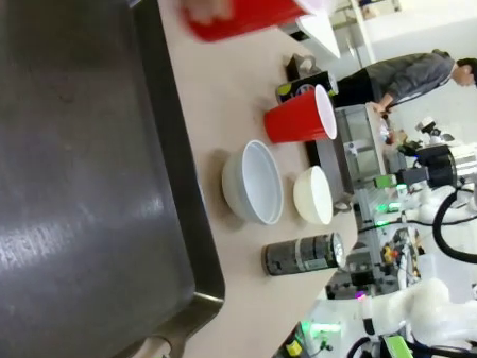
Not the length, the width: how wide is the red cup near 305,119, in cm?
7.3 cm

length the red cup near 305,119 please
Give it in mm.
113 mm

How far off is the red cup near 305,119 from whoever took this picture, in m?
0.578 m

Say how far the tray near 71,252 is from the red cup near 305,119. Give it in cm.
40.7 cm

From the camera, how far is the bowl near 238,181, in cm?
45.7 cm

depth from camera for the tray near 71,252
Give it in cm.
28.9 cm

